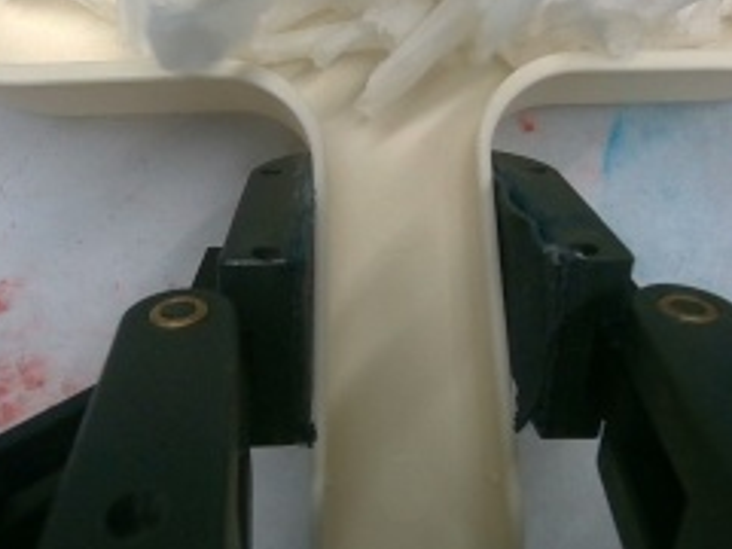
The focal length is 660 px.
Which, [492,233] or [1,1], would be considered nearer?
[492,233]

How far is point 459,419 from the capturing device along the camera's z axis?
9.4 centimetres

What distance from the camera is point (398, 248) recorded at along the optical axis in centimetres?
10.1

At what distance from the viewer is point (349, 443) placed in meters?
0.094

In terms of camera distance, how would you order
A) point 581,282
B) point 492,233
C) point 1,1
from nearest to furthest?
point 581,282 → point 492,233 → point 1,1

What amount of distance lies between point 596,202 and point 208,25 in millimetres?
70

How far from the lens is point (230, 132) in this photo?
4.64 inches

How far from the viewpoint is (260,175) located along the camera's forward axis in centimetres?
8.9

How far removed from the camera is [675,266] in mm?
113

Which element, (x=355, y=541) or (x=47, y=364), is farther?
(x=47, y=364)

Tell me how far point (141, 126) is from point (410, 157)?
0.051 m

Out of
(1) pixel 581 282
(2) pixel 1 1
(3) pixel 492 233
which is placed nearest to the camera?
(1) pixel 581 282

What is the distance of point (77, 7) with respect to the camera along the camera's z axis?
0.110 m

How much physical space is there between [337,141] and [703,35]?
0.062 metres

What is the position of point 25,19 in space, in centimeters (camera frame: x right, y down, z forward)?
(-5.7, -4.3, 10.9)

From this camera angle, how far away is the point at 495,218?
0.089 m

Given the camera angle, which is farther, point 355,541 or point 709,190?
point 709,190

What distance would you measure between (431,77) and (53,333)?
78 millimetres

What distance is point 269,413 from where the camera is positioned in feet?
0.235

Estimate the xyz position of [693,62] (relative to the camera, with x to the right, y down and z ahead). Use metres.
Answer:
(0.047, -0.031, 0.094)

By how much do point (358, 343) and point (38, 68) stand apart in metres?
0.059

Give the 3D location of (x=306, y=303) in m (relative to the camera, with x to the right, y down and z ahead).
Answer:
(-0.007, 0.003, 0.073)

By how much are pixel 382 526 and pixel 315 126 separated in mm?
56
